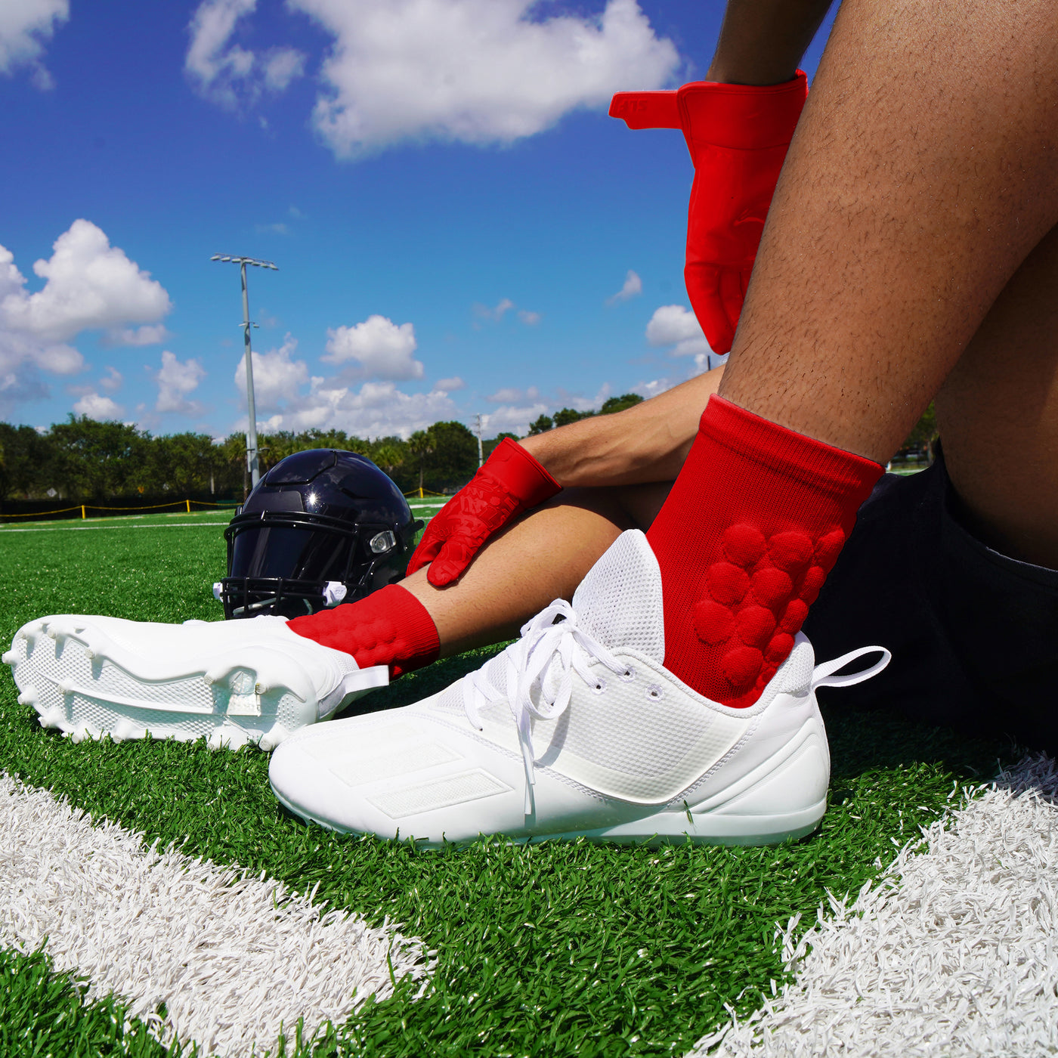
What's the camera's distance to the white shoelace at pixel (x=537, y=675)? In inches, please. Approximately 20.8 in.
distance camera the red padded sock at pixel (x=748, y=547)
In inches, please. Approximately 19.5 in.
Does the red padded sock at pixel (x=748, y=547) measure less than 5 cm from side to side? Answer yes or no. No.
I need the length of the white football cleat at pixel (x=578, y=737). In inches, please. Approximately 13.8 in.
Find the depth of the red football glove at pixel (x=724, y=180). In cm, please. Approximately 71.3 cm.
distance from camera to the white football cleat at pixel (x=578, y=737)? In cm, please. Approximately 51.9 cm.
